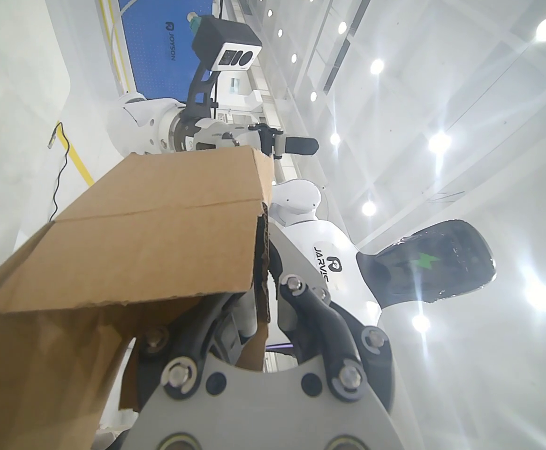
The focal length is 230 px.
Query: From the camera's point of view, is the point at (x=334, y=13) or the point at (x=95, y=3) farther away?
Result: The point at (x=334, y=13)
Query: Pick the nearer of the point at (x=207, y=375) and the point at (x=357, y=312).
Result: The point at (x=207, y=375)
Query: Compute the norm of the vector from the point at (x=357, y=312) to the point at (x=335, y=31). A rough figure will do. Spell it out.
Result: Six hundred forty-two centimetres
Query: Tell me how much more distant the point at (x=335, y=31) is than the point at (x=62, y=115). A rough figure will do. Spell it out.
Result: Three hundred forty-eight centimetres
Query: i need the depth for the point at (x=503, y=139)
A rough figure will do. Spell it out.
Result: Two hundred ninety-five centimetres
